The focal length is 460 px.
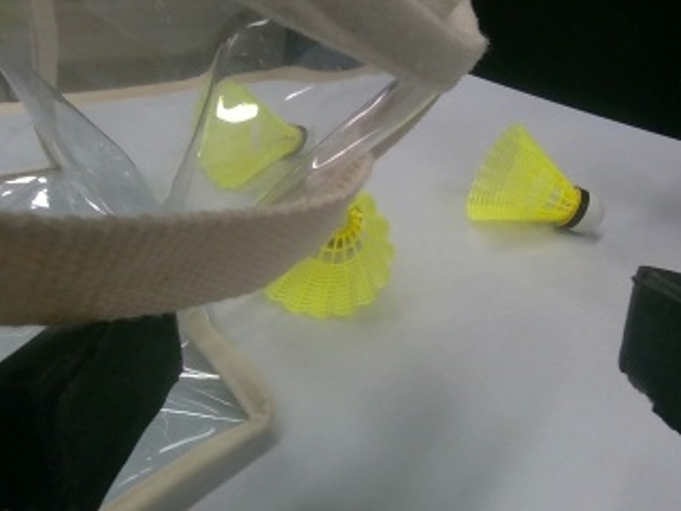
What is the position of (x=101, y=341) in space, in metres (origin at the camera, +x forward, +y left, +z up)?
(0.065, 0.033, -0.012)

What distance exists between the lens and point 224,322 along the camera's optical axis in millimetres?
203

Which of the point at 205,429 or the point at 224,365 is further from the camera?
the point at 224,365

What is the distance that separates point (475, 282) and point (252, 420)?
139 millimetres

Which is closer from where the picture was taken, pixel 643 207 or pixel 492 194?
pixel 492 194

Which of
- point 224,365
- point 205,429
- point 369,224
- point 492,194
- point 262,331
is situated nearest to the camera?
point 205,429

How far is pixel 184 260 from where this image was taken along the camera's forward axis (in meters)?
0.064

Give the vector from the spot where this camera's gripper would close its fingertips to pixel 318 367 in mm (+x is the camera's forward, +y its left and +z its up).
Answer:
(74, 22, -38)

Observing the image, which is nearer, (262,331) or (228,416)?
(228,416)

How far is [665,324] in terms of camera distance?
3.00 inches

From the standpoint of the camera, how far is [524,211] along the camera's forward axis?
28.2cm

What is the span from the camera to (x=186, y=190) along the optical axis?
29.7 cm

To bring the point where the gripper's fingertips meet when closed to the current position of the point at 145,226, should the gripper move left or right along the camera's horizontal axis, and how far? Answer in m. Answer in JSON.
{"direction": "left", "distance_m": 0.036}

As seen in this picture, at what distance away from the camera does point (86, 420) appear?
6.2cm

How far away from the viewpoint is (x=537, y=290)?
243mm

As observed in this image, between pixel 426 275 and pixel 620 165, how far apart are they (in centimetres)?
27.2

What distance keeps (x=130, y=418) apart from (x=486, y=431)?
13.7 cm

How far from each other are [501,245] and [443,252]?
0.128 ft

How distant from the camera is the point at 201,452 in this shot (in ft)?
0.471

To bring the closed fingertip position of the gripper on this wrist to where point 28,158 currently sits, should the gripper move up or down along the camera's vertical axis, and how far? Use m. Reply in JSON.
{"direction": "up", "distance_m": 0.070}

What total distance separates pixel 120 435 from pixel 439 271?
0.199 meters

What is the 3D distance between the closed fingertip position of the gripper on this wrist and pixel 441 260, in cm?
14.9

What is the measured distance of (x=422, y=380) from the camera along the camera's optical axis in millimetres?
187

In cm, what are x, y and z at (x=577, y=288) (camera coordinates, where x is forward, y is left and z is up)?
(24.7, -12.9, -1.8)

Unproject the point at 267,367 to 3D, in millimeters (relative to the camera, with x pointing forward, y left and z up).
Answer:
(185, 29, -45)

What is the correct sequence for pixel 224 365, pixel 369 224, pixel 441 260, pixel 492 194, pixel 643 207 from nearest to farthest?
pixel 224 365 → pixel 369 224 → pixel 441 260 → pixel 492 194 → pixel 643 207

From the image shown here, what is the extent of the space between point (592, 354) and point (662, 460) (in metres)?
0.051
